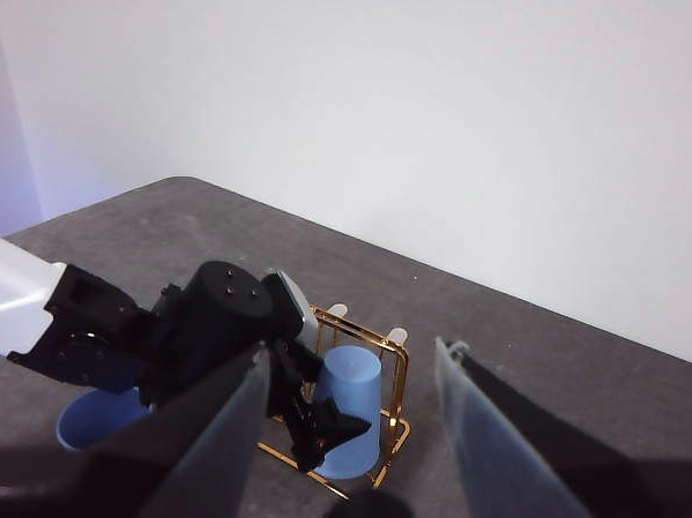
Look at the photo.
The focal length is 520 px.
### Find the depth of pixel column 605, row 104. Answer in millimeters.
691 mm from the camera.

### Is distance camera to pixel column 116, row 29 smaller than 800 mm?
nope

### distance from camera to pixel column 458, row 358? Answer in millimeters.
Looks like 118 mm.

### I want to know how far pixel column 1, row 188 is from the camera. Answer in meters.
Roughly 1.41 m.

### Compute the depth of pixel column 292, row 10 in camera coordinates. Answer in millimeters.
869 mm or so.

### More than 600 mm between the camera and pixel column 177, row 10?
yep

